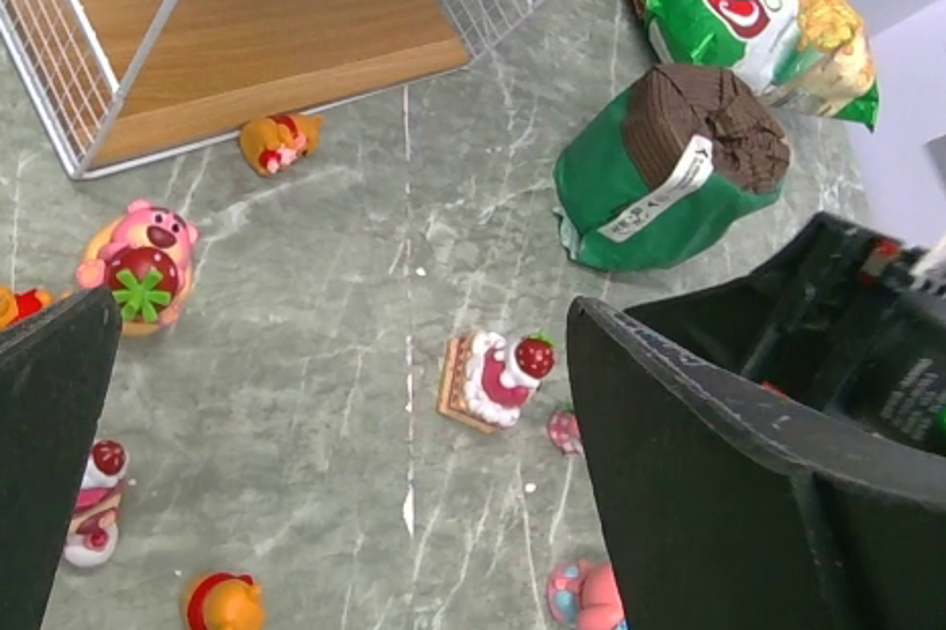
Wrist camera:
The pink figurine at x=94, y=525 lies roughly eight inches from the fingertips.
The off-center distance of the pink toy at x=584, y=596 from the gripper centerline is five inches to the right.
